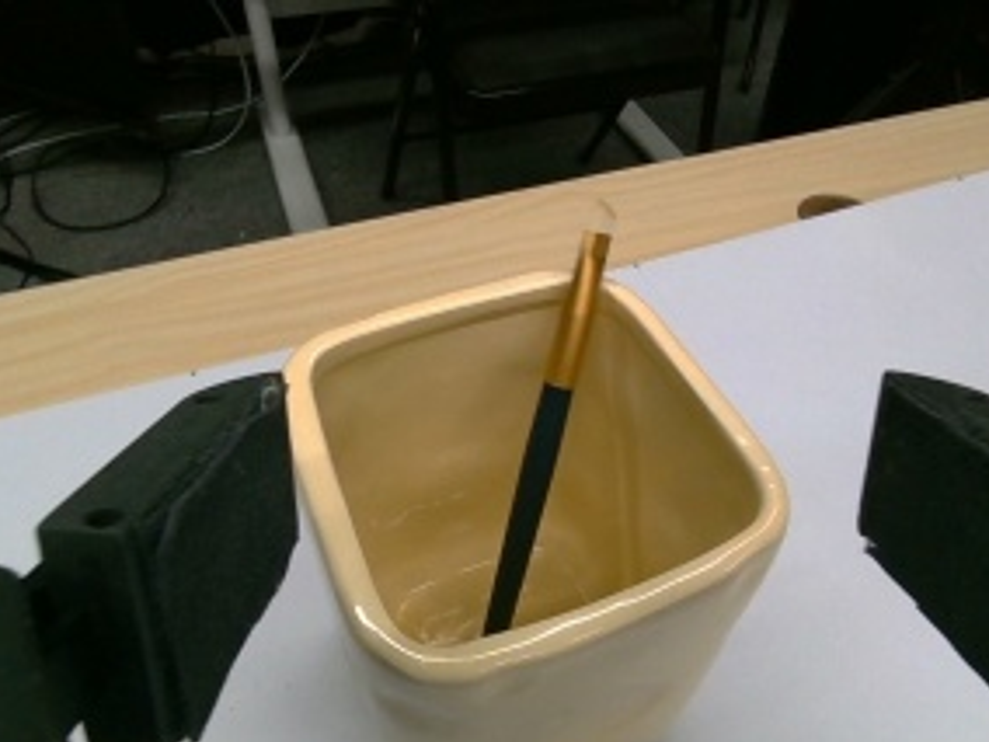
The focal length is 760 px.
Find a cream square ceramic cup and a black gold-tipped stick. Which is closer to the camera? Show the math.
Cream square ceramic cup: pixel (513, 708), depth ~ 12.9 cm
Black gold-tipped stick: pixel (565, 357), depth ~ 16.8 cm
Comparison: 12.9 < 16.8
Closer to the camera: cream square ceramic cup
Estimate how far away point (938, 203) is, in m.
0.40
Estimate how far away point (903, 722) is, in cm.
22.3
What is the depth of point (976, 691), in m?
0.23
